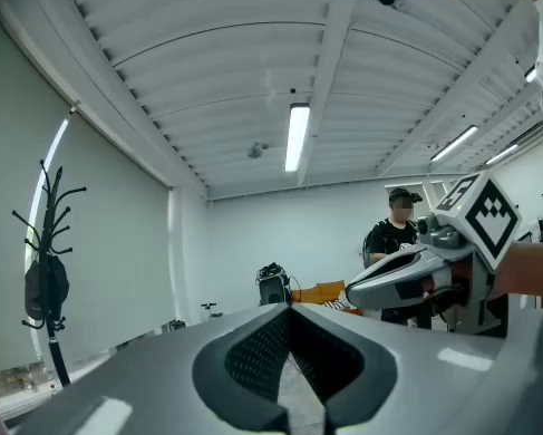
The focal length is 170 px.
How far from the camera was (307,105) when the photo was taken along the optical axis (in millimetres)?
1393

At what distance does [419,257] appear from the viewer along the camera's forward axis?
0.415 feet

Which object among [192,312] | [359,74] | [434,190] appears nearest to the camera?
[359,74]

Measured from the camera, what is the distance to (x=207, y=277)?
9.422ft

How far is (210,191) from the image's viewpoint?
3.456 metres

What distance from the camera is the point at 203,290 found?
2.574 metres

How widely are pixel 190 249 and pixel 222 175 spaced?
1424mm

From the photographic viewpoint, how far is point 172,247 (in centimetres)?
226.4

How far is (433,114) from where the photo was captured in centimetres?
158.6

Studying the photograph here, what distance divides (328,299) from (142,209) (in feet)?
10.170

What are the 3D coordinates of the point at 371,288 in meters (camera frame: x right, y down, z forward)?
(0.092, 0.066, 0.132)

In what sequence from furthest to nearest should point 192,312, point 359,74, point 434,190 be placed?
point 434,190 > point 192,312 > point 359,74

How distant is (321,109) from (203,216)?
106.16 inches

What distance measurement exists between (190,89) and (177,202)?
1595mm

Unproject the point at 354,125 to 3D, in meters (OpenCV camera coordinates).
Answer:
(1.169, -1.367, 2.114)

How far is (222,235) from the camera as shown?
3317 mm

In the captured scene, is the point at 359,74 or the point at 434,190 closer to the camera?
the point at 359,74

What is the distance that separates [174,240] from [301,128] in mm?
2218

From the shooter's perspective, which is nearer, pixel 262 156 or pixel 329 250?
pixel 262 156

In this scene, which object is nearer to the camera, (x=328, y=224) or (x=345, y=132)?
(x=345, y=132)

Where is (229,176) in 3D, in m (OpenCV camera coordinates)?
(-0.803, -0.766, 3.134)

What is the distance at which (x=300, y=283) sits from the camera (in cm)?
303.2

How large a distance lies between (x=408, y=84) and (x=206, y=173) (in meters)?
3.291
